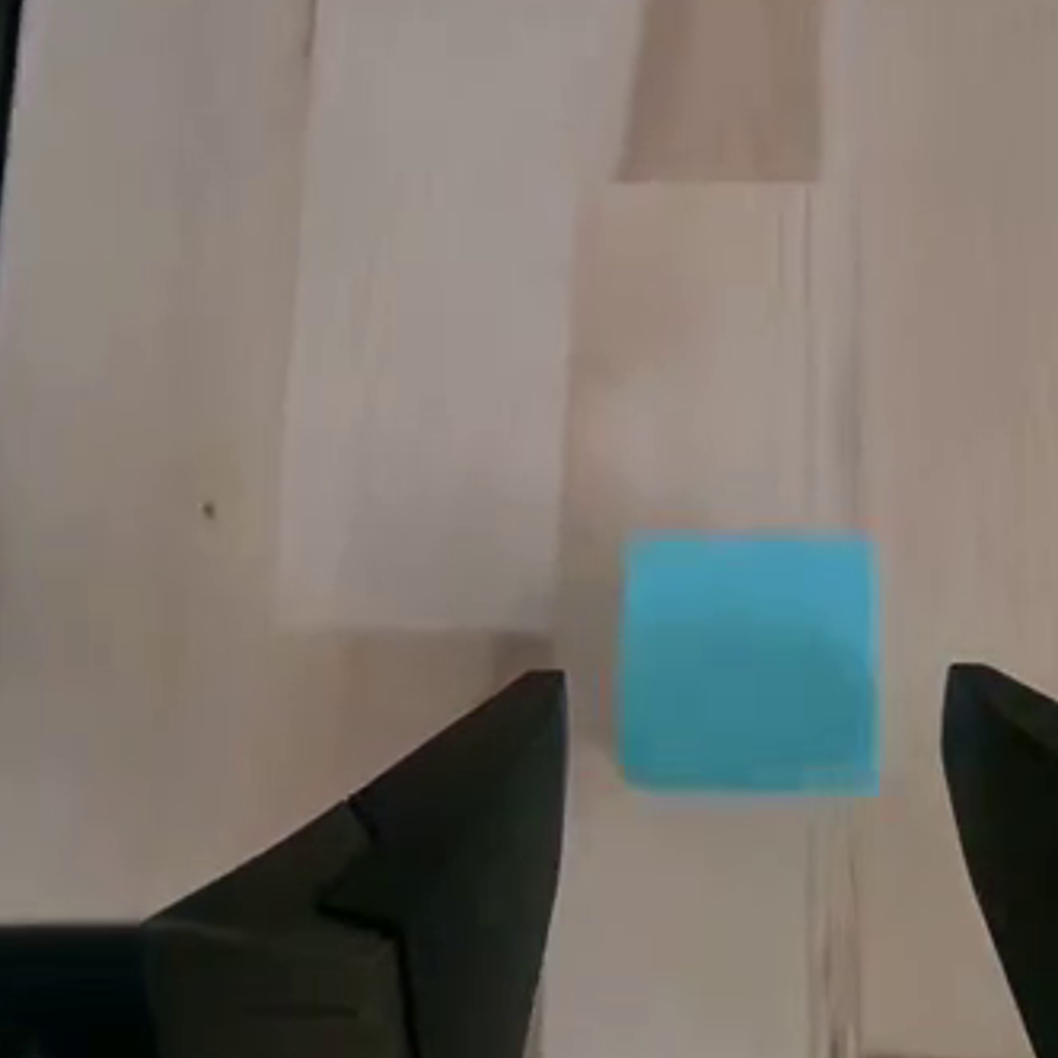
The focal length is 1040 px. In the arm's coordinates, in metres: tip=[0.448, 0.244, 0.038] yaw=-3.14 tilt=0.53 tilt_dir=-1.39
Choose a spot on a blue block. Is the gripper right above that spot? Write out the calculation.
Blue block: pixel (747, 607)
Where the gripper would land: (774, 706)
Error right in the image ≈ -0.003 m
Error up in the image ≈ 0.011 m
Image right, in the arm's axes = (cos(yaw), sin(yaw)) = (cos(-3.14), sin(-3.14)) = (-1.000, -0.002)
Image up, in the arm's axes = (-sin(yaw), cos(yaw)) = (0.002, -1.000)
Move = error right · image right + error up · image up = -0.003 · (-1.000, -0.002) + 0.011 · (0.002, -1.000) = (0.003, -0.011) m
Goal = tip + move = (0.448, 0.244) + (0.003, -0.011) = (0.451, 0.233) m
Distance to move = √(0.003² + (-0.011)²) = 0.011 m
Lined up (within 0.02 m)? 0.011 < 0.02, so yes
